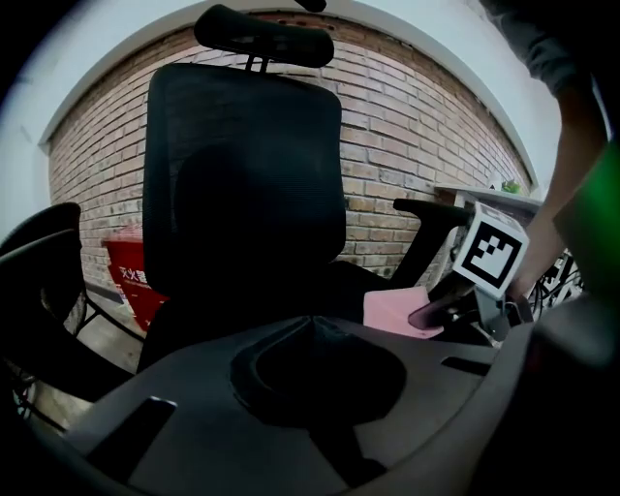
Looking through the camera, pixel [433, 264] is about 69.6 cm away.
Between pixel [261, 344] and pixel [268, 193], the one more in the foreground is pixel [261, 344].
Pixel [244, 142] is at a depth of 25.7 cm.
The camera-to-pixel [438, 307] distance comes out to 14.4 cm.
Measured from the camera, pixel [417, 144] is 45.6 cm away.
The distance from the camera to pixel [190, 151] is 20.8 cm.
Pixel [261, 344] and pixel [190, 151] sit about 34.1 cm from each other.
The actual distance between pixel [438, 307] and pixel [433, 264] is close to 79.0 cm.
